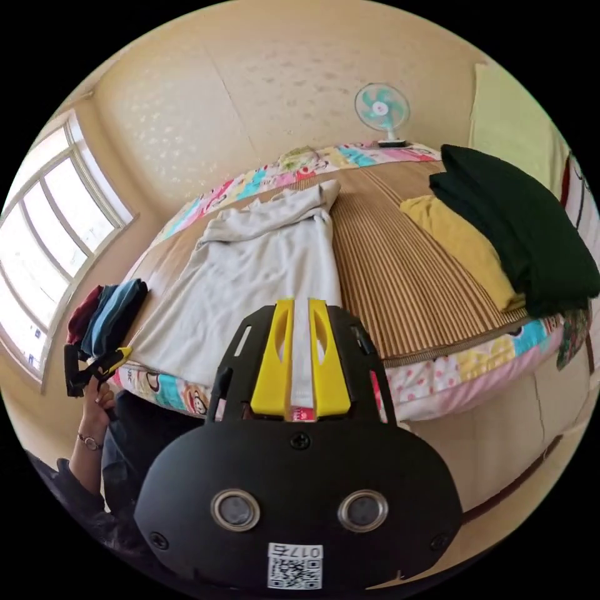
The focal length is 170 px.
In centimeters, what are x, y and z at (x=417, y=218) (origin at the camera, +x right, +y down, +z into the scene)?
(24.7, -18.4, 28.7)

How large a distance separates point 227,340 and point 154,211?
6.614 feet

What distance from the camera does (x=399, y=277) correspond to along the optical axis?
241 mm

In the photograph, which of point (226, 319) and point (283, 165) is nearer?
point (226, 319)

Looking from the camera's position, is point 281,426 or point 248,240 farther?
point 248,240

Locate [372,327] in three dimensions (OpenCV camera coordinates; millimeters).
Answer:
(94, 26, 211)

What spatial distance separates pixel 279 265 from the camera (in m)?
0.323

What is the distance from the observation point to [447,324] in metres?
0.179

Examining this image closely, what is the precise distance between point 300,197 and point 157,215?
1.880 meters

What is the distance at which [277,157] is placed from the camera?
1.059 metres

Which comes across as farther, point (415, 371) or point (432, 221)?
point (432, 221)

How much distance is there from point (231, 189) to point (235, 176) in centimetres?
40.2

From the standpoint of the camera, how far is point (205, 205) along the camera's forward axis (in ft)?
3.087

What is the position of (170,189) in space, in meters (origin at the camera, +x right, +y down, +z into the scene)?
(-1.214, -1.116, 1.173)

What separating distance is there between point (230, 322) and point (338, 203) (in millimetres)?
405

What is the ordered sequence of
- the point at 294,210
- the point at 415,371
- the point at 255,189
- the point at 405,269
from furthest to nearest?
the point at 255,189 > the point at 294,210 > the point at 405,269 > the point at 415,371

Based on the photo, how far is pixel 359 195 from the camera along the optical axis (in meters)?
0.421

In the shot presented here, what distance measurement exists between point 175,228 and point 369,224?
3.780 ft

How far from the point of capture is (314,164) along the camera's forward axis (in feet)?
2.489

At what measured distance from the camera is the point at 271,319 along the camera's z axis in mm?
100

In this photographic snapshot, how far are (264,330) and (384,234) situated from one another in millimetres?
325

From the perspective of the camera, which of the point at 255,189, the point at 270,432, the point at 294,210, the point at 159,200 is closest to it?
the point at 270,432

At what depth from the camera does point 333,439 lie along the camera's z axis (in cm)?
4.4
